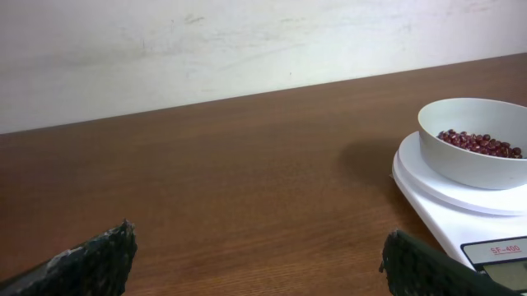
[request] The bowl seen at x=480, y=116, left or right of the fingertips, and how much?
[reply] 25.0 centimetres to the right
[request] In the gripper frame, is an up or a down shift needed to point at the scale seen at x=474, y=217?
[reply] down
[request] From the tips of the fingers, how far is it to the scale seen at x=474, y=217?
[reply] 24.9 centimetres
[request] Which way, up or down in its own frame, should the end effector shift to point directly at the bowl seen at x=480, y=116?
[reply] down
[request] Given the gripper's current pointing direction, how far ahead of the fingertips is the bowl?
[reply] 22.0 centimetres
